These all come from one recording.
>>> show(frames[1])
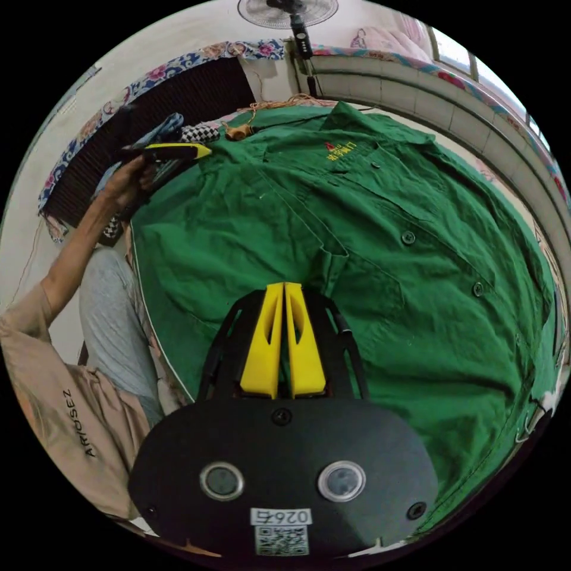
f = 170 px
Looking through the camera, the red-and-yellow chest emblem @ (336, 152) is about twenty-six centimetres away.
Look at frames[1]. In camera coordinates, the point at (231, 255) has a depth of twenty-two centimetres.
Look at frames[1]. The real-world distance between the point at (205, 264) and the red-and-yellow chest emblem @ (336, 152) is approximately thirty-two centimetres.
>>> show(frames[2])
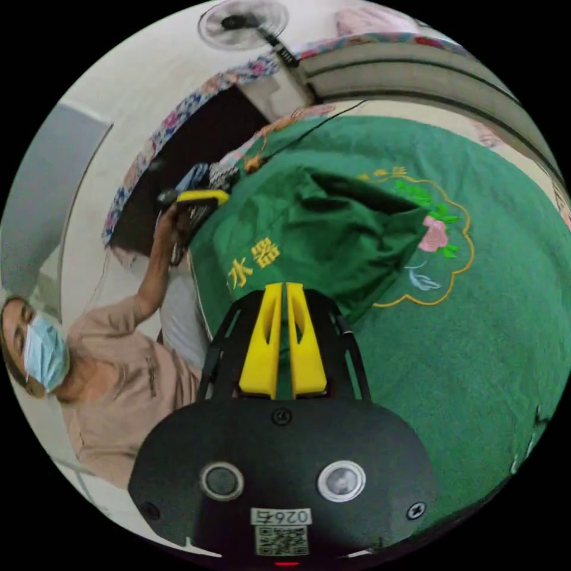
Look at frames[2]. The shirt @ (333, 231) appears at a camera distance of twenty-six centimetres.
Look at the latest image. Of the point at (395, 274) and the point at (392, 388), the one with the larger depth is the point at (395, 274).
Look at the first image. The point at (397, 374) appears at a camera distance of fifteen centimetres.
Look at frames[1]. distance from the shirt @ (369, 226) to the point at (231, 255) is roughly nineteen centimetres
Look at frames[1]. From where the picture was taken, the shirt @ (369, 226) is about twenty centimetres away.
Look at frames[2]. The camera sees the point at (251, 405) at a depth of five centimetres.
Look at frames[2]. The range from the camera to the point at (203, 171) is fifty-three centimetres.
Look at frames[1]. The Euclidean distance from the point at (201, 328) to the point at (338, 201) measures twenty-six centimetres.
